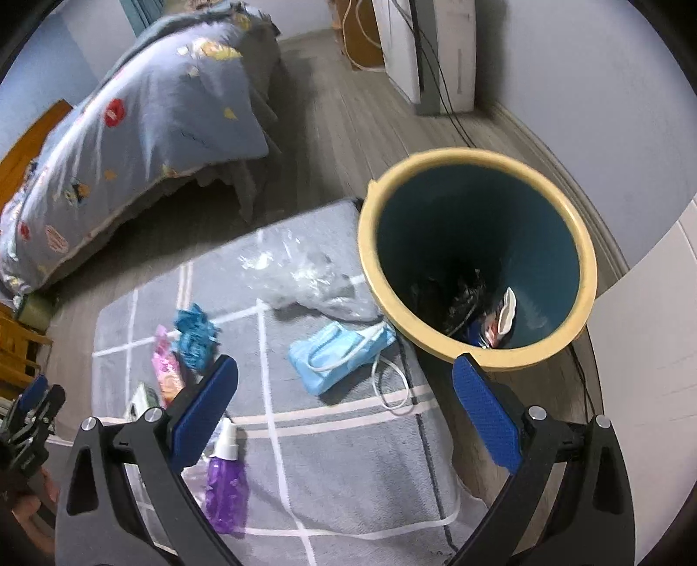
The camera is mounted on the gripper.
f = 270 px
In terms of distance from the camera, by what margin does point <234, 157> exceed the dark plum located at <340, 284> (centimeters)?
Not in the image.
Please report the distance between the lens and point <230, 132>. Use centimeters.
About 47.0cm.
